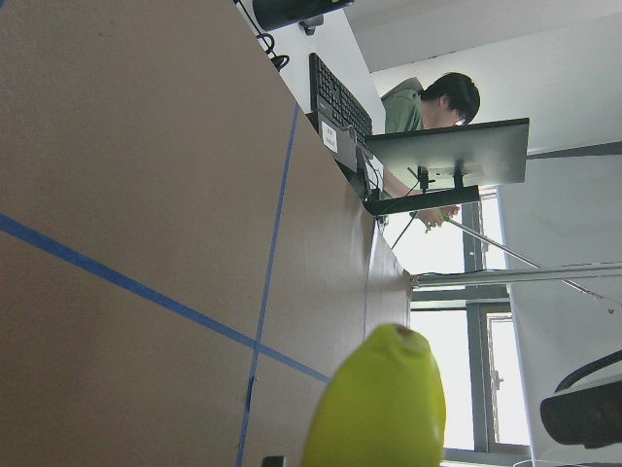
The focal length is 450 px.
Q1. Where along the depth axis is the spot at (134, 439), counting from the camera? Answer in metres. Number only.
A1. 0.377

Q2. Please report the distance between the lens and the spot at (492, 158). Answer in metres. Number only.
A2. 1.024

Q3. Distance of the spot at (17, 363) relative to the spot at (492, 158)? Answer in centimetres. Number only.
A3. 98.2

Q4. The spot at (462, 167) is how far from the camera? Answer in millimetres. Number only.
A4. 1102

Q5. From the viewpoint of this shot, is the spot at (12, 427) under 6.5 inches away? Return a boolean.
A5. false

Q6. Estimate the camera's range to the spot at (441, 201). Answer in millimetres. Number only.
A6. 1129

